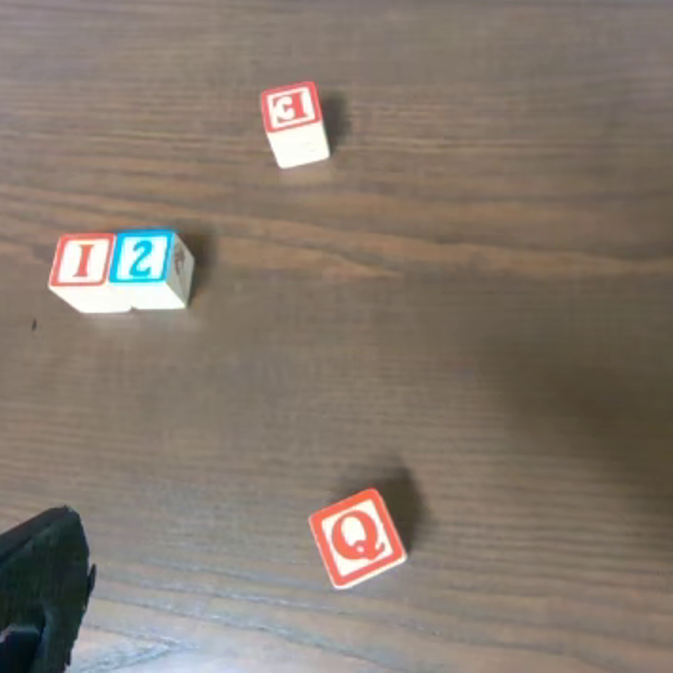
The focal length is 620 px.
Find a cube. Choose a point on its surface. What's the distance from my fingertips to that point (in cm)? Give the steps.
Where the fingertips would meet: at (375, 555), depth ≈ 9.5 cm
Cube: at (292, 112), depth ≈ 32.5 cm
Forward = object depth - fingertip depth = 32.5 - 9.5 = 23.0 cm
Right of the fingertips ≈ -4.4 cm
Down from the fingertips ≈ -14.9 cm
Total distance = sqrt(forward^2 + right^2 + down^2) = sqrt(23.0^2 + (-4.4)^2 + (-14.9)^2) = 27.8 cm
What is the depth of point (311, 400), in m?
0.295
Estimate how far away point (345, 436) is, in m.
0.287
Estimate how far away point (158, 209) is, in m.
0.346
